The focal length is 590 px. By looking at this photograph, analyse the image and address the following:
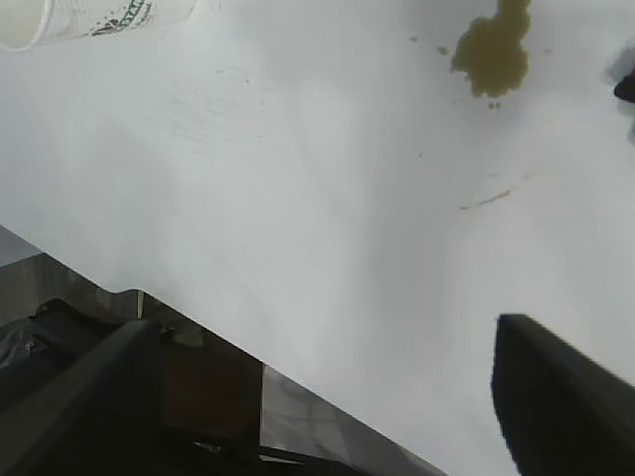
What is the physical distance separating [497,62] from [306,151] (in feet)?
0.424

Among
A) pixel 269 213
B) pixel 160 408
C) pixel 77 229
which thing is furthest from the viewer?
pixel 77 229

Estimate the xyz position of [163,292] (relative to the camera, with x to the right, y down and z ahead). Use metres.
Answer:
(-0.126, 0.045, 0.486)

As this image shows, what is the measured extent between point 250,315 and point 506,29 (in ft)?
0.856

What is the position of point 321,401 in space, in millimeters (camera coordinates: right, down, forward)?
(3, 115, 421)

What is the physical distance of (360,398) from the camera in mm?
393

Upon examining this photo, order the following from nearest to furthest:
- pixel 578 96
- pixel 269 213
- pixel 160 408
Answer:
pixel 160 408, pixel 578 96, pixel 269 213

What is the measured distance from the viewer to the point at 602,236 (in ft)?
0.920

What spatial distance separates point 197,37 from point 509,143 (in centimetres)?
22.4

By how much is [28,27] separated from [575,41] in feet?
0.878

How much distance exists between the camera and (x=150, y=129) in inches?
17.63

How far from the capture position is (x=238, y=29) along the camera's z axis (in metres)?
0.374

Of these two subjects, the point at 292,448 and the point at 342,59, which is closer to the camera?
the point at 342,59

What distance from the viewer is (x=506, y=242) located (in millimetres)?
308

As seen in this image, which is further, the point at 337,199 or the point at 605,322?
the point at 337,199

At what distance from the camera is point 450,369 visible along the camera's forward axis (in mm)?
348

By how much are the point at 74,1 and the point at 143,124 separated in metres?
0.167

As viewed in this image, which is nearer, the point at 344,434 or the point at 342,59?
the point at 342,59

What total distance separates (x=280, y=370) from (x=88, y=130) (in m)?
0.257

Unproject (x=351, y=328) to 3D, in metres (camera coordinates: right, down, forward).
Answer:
(0.022, 0.058, 0.382)

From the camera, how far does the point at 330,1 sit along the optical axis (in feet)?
1.083

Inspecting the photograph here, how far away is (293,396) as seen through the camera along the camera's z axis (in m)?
0.434

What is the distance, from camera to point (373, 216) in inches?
13.83
